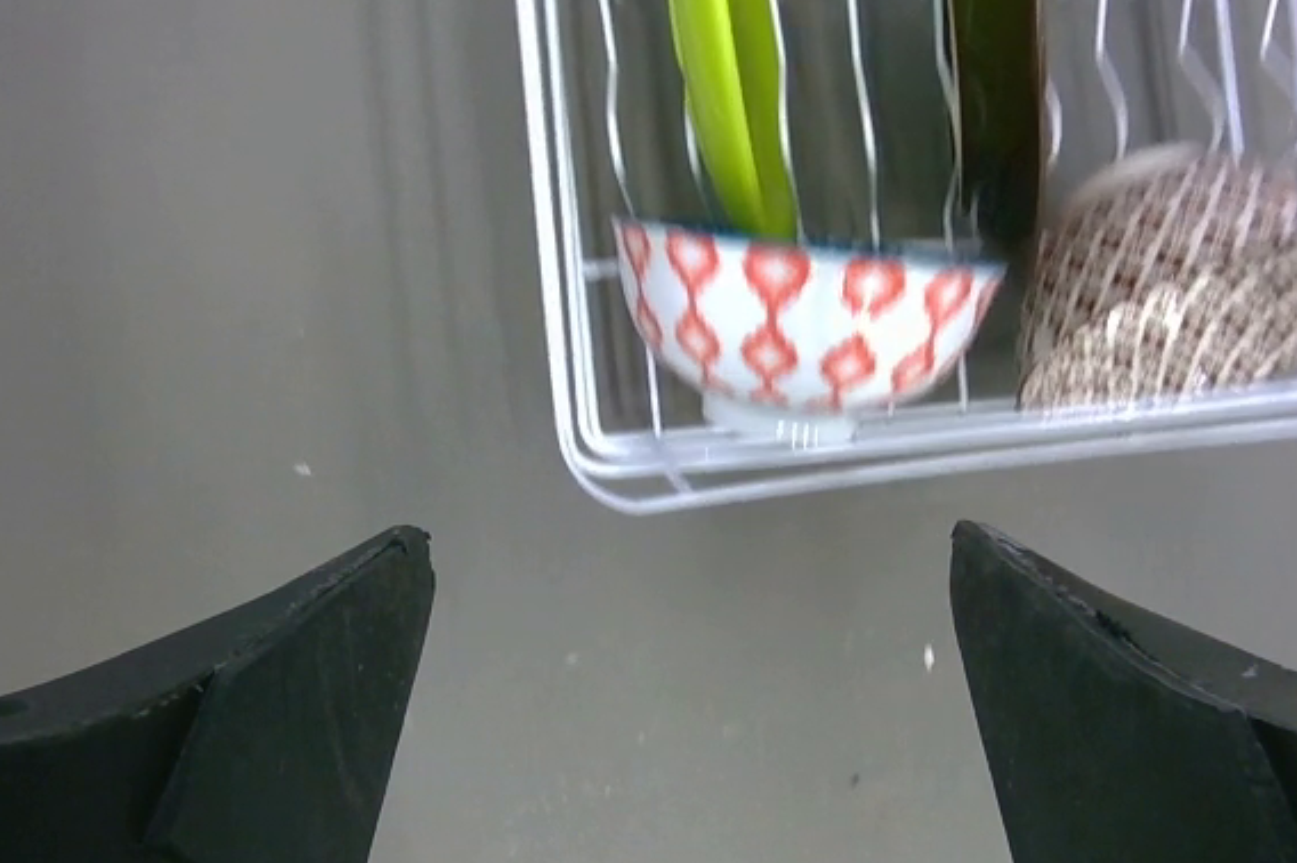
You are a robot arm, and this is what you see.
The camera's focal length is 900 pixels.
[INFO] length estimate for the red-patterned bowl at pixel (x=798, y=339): 9.1 centimetres
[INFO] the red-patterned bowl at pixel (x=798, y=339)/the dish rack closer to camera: the red-patterned bowl
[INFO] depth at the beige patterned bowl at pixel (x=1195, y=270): 26.2 centimetres
